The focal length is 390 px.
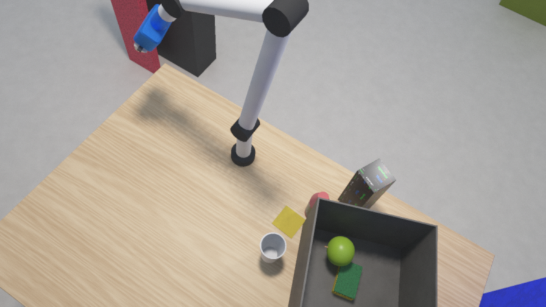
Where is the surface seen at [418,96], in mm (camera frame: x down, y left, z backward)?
(-372, -952, -2528)

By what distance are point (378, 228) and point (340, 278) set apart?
17.0cm

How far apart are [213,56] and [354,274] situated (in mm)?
1780

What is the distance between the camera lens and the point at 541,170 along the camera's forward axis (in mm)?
2354

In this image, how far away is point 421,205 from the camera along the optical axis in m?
2.160

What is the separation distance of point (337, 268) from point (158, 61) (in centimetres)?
176.0

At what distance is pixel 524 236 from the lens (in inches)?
84.17

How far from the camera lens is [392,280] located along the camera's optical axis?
42.89 inches

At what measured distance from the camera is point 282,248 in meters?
1.037

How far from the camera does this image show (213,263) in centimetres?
106.3

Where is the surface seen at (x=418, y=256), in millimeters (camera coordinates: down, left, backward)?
(267, -377, -1006)

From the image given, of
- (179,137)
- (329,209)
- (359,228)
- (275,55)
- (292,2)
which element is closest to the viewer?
(292,2)

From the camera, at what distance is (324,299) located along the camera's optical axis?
1.046 meters

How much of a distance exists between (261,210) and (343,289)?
0.318 meters

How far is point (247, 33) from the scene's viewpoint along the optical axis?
2.632m

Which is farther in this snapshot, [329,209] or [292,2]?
[329,209]

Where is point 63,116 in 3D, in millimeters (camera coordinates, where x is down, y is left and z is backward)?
(-212, 1182, -2188)

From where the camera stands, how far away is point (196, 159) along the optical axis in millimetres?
1205

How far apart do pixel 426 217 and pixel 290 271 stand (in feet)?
1.507

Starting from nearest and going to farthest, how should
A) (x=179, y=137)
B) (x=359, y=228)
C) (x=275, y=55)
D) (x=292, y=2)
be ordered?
(x=292, y=2) → (x=275, y=55) → (x=359, y=228) → (x=179, y=137)

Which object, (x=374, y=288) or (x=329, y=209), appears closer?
(x=329, y=209)

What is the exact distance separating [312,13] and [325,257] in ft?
7.010

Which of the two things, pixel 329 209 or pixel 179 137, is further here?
pixel 179 137
